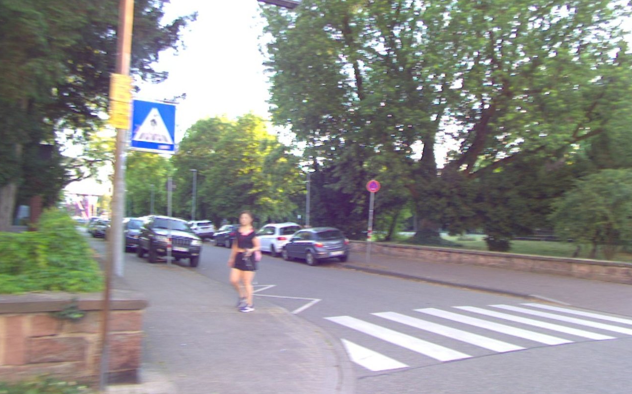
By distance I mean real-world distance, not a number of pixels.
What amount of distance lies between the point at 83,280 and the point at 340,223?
26.0 metres

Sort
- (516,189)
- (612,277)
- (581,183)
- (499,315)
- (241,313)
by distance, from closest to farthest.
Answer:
(241,313) → (499,315) → (612,277) → (581,183) → (516,189)

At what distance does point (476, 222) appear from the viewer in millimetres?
20184

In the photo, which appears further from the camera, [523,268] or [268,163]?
[268,163]

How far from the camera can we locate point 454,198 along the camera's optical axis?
1934 cm

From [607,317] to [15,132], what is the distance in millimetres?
14121

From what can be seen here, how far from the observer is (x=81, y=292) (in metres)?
4.12

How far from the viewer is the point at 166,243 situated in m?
15.3

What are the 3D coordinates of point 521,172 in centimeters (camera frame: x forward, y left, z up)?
(1984, -803, 89)

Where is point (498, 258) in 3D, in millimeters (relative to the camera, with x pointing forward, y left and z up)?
(16967, -6183, -2062)

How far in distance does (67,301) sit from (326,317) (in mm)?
5054

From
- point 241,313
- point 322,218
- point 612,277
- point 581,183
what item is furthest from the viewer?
point 322,218

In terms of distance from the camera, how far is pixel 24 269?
4.15 metres

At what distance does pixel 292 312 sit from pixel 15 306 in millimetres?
5606

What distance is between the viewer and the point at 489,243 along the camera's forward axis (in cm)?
2048

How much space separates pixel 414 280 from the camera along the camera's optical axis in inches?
571

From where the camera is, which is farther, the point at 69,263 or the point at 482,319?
the point at 482,319

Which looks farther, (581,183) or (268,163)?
(268,163)

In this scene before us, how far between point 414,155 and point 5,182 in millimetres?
18839

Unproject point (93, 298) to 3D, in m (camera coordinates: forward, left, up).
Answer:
(3.87, 1.84, -0.81)

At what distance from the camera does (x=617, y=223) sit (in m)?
14.6

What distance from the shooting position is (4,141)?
38.6 feet

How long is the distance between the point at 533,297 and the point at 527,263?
4634mm
